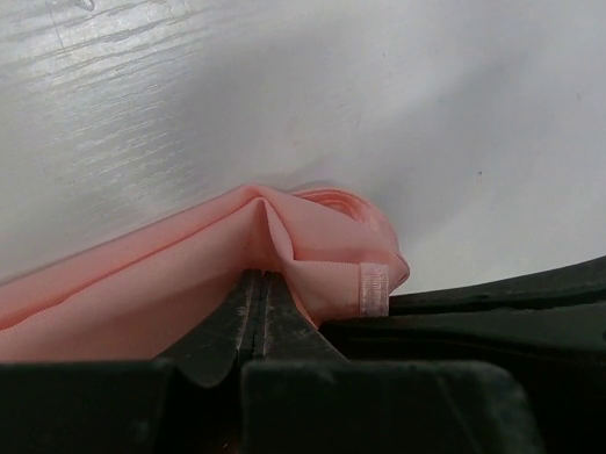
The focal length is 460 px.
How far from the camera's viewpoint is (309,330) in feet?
0.31

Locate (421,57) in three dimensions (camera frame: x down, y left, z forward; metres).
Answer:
(-0.066, -0.046, 0.180)

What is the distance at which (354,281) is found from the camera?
0.421ft

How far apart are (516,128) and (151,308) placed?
0.19 meters

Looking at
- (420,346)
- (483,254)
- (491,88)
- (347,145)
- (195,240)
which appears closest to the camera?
(420,346)

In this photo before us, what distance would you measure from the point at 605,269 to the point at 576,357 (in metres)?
0.03

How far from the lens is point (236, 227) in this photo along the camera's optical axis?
0.456ft

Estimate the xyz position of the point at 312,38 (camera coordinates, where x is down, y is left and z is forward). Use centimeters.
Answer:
(-6.1, -0.3, 14.8)

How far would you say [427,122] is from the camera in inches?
7.45

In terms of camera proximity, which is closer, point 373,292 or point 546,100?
point 373,292

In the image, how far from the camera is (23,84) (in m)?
0.10

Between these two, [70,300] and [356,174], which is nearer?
[70,300]

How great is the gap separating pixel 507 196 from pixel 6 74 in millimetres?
222

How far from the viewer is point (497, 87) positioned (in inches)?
8.35

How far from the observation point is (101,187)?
0.12 m

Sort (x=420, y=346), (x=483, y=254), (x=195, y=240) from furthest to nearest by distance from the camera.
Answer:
(x=483, y=254) → (x=195, y=240) → (x=420, y=346)

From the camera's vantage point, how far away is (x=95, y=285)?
0.392 feet

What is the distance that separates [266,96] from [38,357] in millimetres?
98

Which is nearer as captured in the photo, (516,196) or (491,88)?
(491,88)

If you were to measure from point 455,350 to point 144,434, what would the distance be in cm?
8.7

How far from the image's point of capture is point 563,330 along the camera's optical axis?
0.09 metres

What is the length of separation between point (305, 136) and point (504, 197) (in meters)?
0.13

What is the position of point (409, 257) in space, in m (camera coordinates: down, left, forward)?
(0.013, -0.046, 0.201)
